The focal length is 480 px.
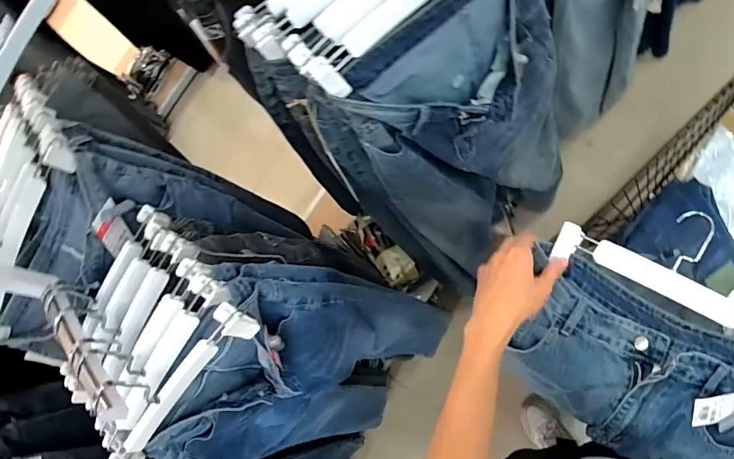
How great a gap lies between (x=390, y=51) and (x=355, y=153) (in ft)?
0.661

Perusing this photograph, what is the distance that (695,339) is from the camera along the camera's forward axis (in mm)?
451

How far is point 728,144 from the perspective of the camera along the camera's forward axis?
2.901 ft

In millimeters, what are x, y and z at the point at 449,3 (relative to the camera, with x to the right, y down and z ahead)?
(85, -285, 549)

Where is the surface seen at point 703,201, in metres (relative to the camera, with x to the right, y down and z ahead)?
(0.744, -0.076, 0.870)

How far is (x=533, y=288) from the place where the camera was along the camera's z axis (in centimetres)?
50.5

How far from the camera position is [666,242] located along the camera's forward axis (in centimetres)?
88.5

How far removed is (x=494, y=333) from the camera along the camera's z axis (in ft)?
1.528

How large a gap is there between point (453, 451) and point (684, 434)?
0.923 ft

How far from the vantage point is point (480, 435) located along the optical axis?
436 millimetres

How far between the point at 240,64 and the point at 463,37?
0.326 meters

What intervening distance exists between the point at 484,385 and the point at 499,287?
0.358 feet

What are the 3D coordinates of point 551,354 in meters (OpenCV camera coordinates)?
(0.218, 0.151, 0.527)

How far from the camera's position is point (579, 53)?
0.981m

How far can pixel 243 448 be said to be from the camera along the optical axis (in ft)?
2.656

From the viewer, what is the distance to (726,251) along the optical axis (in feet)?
2.635
